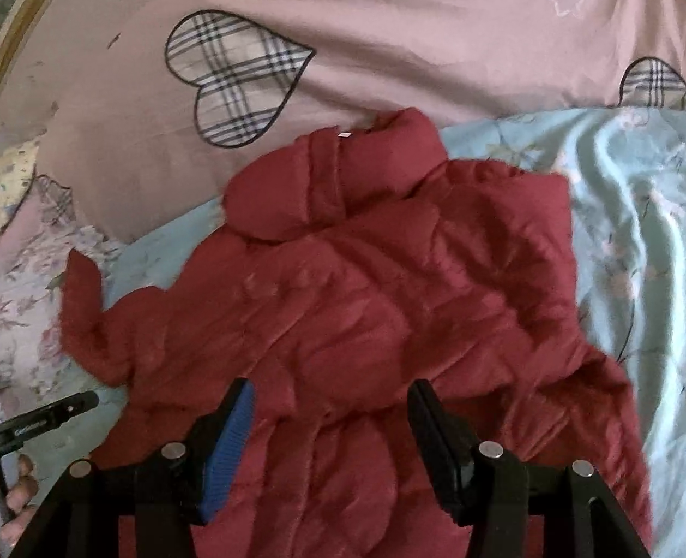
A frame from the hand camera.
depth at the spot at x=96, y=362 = 13.2 in
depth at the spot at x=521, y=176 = 10.0 in
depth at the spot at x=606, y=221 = 9.5 in
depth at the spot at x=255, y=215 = 14.9 in
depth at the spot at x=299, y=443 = 8.6 in
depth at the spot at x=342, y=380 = 8.6 in
